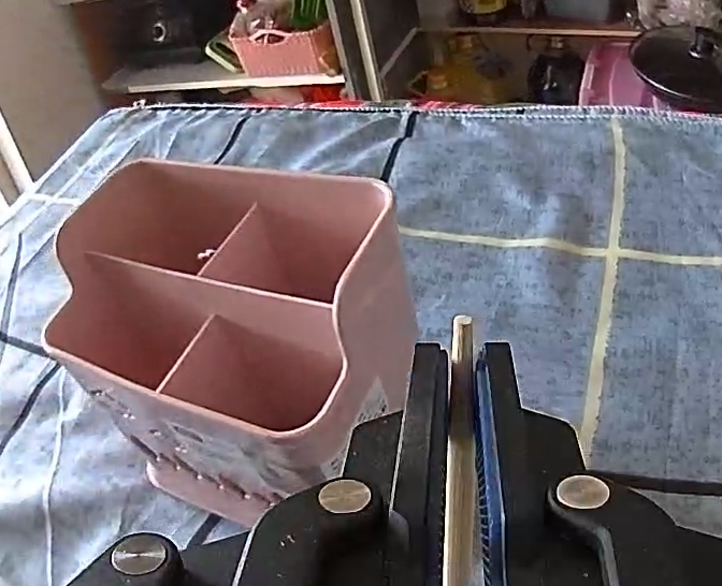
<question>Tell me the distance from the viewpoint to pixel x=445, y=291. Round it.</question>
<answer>About 39 cm.</answer>
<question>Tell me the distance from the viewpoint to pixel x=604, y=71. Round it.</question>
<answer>About 127 cm.</answer>
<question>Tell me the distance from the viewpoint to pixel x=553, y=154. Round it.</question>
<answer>About 46 cm.</answer>
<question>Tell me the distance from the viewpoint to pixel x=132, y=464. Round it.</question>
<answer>About 35 cm.</answer>
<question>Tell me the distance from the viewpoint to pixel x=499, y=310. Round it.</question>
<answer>About 37 cm.</answer>
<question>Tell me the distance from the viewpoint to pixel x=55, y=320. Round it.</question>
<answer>About 28 cm.</answer>
